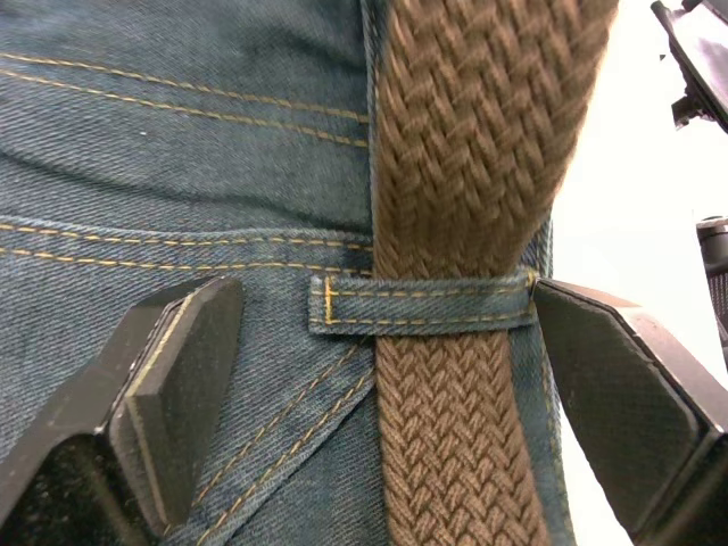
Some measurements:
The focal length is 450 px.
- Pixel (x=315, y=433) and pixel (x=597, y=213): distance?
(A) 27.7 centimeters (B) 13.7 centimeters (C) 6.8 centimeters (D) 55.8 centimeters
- (B) 13.7 centimeters
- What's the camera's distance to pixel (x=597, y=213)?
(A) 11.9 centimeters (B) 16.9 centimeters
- (B) 16.9 centimeters
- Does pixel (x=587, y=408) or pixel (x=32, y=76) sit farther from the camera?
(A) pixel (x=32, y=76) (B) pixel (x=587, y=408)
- (A) pixel (x=32, y=76)
